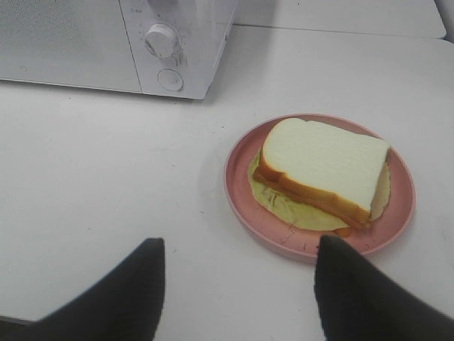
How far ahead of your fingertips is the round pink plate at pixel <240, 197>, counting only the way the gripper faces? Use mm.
277 millimeters more.
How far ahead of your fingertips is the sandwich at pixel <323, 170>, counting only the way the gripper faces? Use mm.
264 millimeters more.
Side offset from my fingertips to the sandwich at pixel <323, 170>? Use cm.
Should be 9.2 centimeters right.
